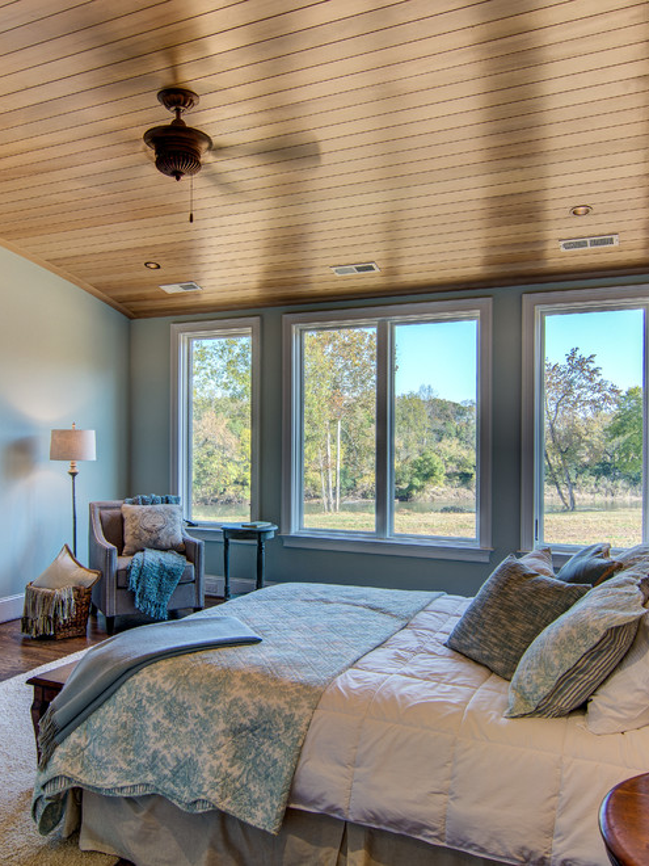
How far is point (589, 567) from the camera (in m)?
2.547
